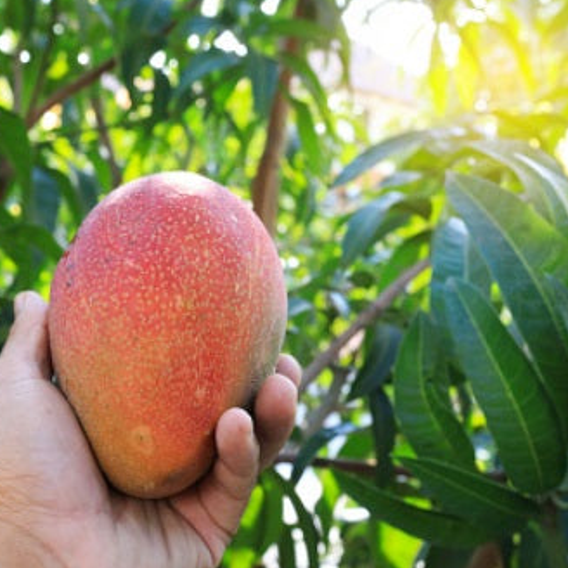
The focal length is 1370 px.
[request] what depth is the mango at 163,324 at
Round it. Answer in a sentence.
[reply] The mango at 163,324 lies at roughly 50 cm from the camera.
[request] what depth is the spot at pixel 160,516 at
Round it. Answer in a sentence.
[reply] The spot at pixel 160,516 lies at roughly 56 cm from the camera.
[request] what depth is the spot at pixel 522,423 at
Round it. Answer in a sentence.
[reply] The spot at pixel 522,423 lies at roughly 55 cm from the camera.
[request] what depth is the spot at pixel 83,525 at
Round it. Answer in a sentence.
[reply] The spot at pixel 83,525 lies at roughly 53 cm from the camera.
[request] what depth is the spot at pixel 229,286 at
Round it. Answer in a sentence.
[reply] The spot at pixel 229,286 lies at roughly 51 cm from the camera.
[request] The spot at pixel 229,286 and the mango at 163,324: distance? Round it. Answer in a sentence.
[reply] distance from the spot at pixel 229,286 to the mango at 163,324 is roughly 3 cm
